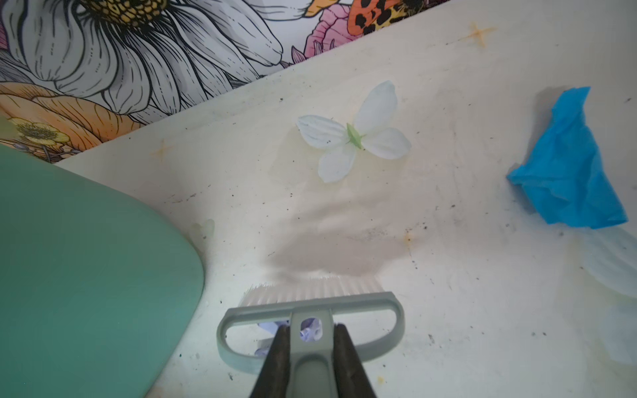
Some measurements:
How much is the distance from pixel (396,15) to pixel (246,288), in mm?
About 325 mm.
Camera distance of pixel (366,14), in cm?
About 25.1 cm.
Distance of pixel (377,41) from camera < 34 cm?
Yes.
